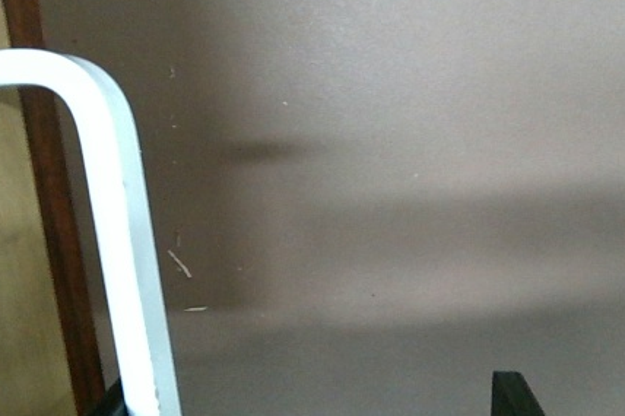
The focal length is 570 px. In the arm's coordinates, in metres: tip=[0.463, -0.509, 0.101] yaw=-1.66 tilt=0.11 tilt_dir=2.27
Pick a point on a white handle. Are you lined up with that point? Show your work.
White handle: at (100, 107)
Spot straight below the gripper: (358, 263)
Offset right in the picture: about -0.042 m
Offset up in the picture: about 0.083 m
Picture right, in the arm's axes = (cos(yaw), sin(yaw)) = (cos(-1.66), sin(-1.66)) = (-0.089, -0.996)
Picture up, in the arm's axes = (-sin(yaw), cos(yaw)) = (0.996, -0.089)
Move = offset right * picture right + offset up * picture up = -0.042 * (-0.089, -0.996) + 0.083 * (0.996, -0.089) = (0.086, 0.034) m
New position = tip + move = (0.463, -0.509) + (0.086, 0.034) = (0.549, -0.475) m
Length of the move = sqrt(0.086^2 + 0.034^2) = 0.092 m
Lined up (within 0.02 m)? 0.092 >= 0.02, so no
